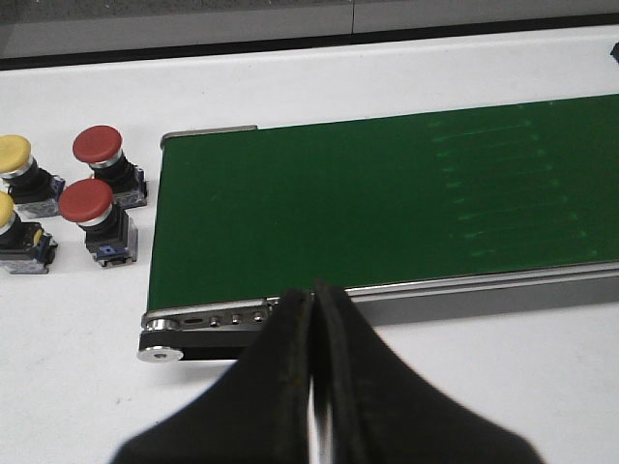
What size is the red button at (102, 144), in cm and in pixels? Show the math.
Actual span ~ 3.7 cm
Edges: (73, 144), (121, 144)
Span in the image = 121 - 73 = 48 px
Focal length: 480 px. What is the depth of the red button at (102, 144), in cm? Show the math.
Distance = focal length * actual span / span in the image = 480 * 3.7 / 48 = 37.0 cm
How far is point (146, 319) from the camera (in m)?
0.303
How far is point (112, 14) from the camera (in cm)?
50.5
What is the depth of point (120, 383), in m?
0.350
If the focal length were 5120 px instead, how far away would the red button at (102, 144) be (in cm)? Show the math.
Distance = focal length * actual span / span in the image = 5120 * 3.7 / 48 = 394.7 cm
